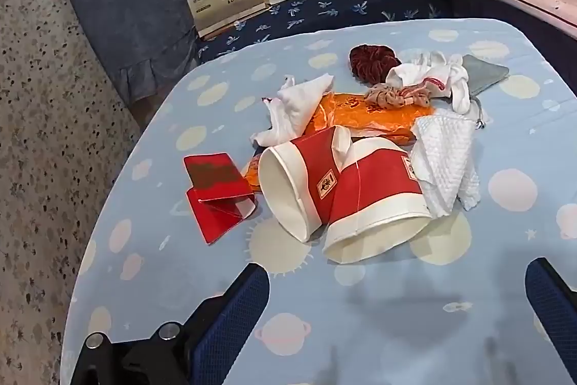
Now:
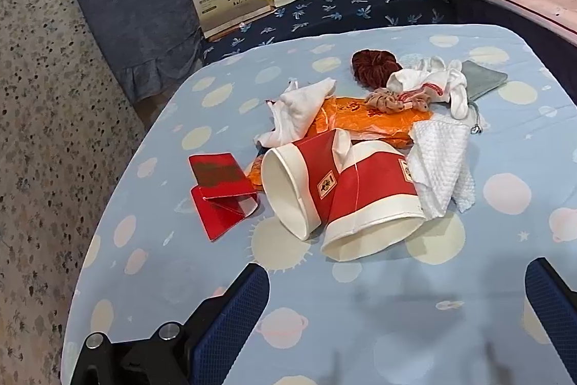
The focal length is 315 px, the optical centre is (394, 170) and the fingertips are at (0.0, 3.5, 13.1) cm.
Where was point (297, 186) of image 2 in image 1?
[296, 185]
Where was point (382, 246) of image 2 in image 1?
[385, 247]
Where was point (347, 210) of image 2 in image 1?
[349, 211]
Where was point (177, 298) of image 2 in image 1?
[174, 303]
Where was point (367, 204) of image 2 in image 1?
[370, 203]
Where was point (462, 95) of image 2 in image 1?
[463, 90]
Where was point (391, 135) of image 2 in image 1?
[392, 132]
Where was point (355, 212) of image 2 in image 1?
[358, 213]
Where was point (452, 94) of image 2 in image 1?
[453, 89]
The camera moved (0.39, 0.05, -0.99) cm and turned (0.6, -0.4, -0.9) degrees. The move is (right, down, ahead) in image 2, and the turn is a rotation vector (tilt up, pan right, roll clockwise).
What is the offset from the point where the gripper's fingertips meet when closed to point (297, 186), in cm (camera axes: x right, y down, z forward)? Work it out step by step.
In image 1: (296, 185)
Lens distortion: small
Without the rotation = (296, 185) rotated by (-0.6, 0.4, 0.9) degrees = (298, 187)
Parallax in x = 298 - 297 = 1 px, too small to triangulate
Estimated depth ~ 23.1 cm
Right of the camera ~ -7.3 cm
Down from the camera ~ 1.2 cm
From the fingertips = (right, down, depth) - fingertips = (-7.3, 1.2, 23.1) - (0.0, 3.5, 13.1) = (-7.3, -2.3, 10.0) cm
Between the fingers? no
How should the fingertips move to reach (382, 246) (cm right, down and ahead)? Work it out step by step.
In image 1: (385, 247)
Lens distortion: small
Without the rotation = (385, 247) rotated by (-0.6, 0.4, 0.9) degrees = (386, 250)
Parallax in x = 386 - 382 = 4 px, too small to triangulate
Estimated depth ~ 23.6 cm
Right of the camera ~ -1.0 cm
Down from the camera ~ 5.9 cm
From the fingertips = (right, down, depth) - fingertips = (-1.0, 5.9, 23.6) - (0.0, 3.5, 13.1) = (-1.0, 2.4, 10.5) cm
Between the fingers? no
